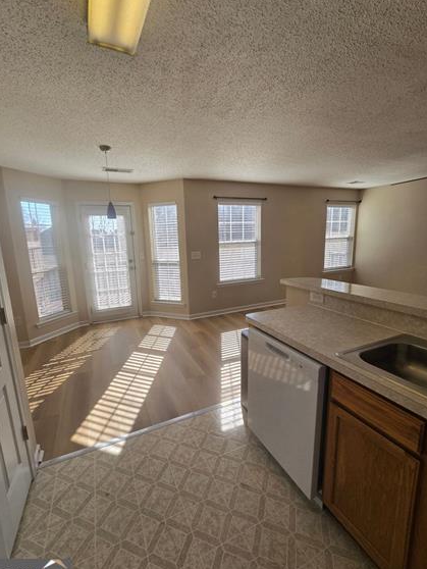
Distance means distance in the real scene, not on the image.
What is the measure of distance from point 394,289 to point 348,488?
217 inches

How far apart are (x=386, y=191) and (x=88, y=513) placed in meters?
6.79

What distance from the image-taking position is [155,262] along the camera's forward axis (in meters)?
4.59

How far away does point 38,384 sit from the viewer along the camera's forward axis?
8.56 feet

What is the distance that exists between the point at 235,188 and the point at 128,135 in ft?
8.40

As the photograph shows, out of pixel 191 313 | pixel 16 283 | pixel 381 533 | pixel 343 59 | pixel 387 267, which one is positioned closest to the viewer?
pixel 381 533

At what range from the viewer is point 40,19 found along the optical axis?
103cm

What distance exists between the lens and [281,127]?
220 centimetres

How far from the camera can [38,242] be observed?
359cm

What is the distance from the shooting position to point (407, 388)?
94 cm

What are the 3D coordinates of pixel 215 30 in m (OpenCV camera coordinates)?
(0.01, -1.16, 1.13)

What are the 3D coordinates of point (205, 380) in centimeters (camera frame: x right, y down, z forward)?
(-9, 102, 265)

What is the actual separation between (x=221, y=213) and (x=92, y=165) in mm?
2173

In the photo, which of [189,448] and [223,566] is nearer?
[223,566]

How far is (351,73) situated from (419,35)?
33 cm

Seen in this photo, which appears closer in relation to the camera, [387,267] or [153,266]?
[153,266]

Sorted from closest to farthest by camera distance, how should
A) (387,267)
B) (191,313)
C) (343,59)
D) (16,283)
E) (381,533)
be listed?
(381,533)
(343,59)
(16,283)
(191,313)
(387,267)

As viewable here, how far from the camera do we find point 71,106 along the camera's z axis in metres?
1.72

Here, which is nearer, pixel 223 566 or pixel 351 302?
pixel 223 566

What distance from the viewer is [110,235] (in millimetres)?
4320

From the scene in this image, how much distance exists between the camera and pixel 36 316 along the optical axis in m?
3.62

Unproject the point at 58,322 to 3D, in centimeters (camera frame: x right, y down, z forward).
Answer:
(-251, 61, 397)

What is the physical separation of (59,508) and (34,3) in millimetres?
2448
